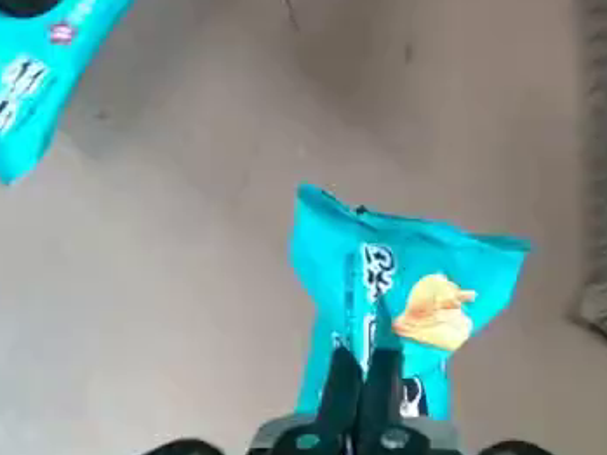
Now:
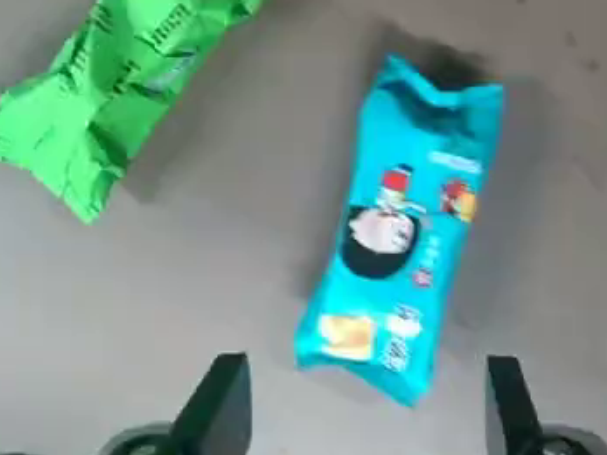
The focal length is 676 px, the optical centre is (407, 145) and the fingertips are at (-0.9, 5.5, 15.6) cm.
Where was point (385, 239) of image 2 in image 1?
out of view
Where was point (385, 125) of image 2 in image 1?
out of view
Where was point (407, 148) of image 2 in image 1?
out of view
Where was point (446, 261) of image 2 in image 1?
[97, 22]
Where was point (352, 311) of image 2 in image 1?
out of view
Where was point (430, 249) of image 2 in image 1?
[82, 3]
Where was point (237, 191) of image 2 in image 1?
out of view
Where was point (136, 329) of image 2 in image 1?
out of view
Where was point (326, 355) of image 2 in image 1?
out of view
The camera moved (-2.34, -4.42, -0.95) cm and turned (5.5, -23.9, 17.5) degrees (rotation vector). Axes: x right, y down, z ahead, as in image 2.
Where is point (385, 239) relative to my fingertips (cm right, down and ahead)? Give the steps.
Same point in image 1: out of view, so can't triangulate
Estimated depth: about 25.4 cm
Right of the camera = (x - centre x) * depth / focal length = (385 - 407) * 25.4 / 676 = -0.8 cm
Down from the camera = (y - centre y) * depth / focal length = (239 - 145) * 25.4 / 676 = 3.5 cm
From the fingertips = (right, down, depth) - fingertips = (-0.8, 3.5, 25.4) - (-0.9, 5.5, 15.6) = (0.1, -2.0, 9.8) cm
Between the fingers? no
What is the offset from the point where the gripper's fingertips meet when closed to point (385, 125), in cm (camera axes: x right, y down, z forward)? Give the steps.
Same point in image 1: out of view, so can't triangulate
Estimated depth: about 25.5 cm
Right of the camera = (x - centre x) * depth / focal length = (385 - 407) * 25.5 / 676 = -0.8 cm
Down from the camera = (y - centre y) * depth / focal length = (125 - 145) * 25.5 / 676 = -0.8 cm
From the fingertips = (right, down, depth) - fingertips = (-0.8, -0.8, 25.5) - (-0.9, 5.5, 15.6) = (0.1, -6.3, 9.9) cm
Between the fingers? no
